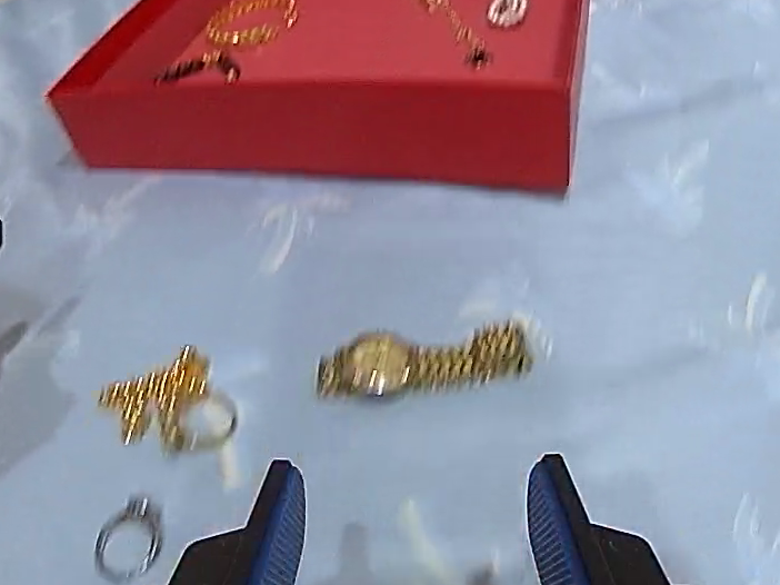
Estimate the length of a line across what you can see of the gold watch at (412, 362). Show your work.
Actual size ~ 6.6 cm
Endpoints: (317, 369), (531, 354)
Size in the image = sqrt((531 - 317)**2 + (369 - 354)**2) = 215 px
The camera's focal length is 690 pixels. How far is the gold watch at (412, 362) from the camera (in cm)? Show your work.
Depth = focal length * actual size / size in the image = 690 * 6.6 / 215 = 21.2 cm
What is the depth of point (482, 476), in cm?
18.4
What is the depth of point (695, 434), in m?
0.185
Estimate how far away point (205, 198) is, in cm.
28.8
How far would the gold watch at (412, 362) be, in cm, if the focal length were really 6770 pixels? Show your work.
Depth = focal length * actual size / size in the image = 6770 * 6.6 / 215 = 207.8 cm
